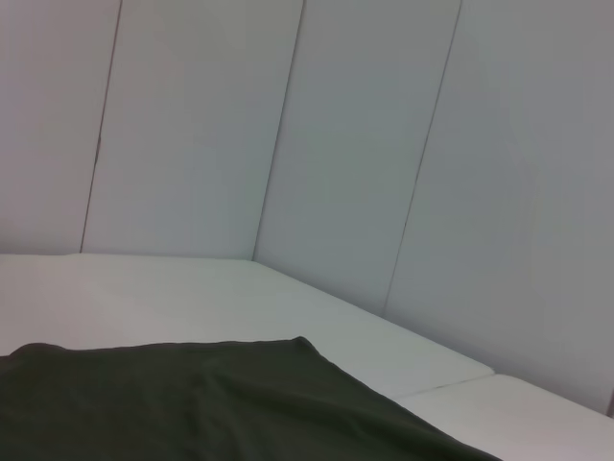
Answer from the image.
does the camera sit more than 80 cm from the spot at pixel (90, 353)
[a] No
[b] Yes
[a]

Ranking the spot at pixel (234, 351) and the spot at pixel (88, 104) by distance from the camera, which comes out farther?
[a] the spot at pixel (234, 351)
[b] the spot at pixel (88, 104)
[b]

Tell me how far into the scene the spot at pixel (458, 136) sits, measured from the camera.
[a] 183.4 cm
[b] 100.3 cm
[b]

Tell me if the spot at pixel (476, 24) is beyond 70 cm from the camera.
[a] No
[b] Yes
[b]

depth of the spot at pixel (188, 244)
[a] 115.9 cm
[b] 227.0 cm
[a]

Estimate the distance between the camera and the spot at pixel (286, 421).
[a] 54.7 cm
[b] 79.2 cm
[c] 37.7 cm
[d] 114.7 cm
[a]

